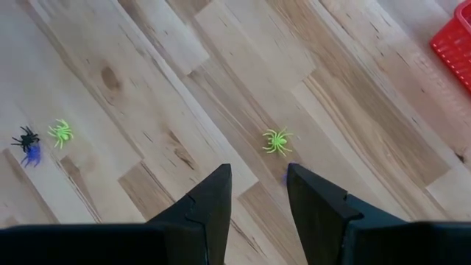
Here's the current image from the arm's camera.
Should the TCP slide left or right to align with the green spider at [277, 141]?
That's right.

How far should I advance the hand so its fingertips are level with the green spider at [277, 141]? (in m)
It's 0.148m.

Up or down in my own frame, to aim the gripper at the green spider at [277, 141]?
Move down.

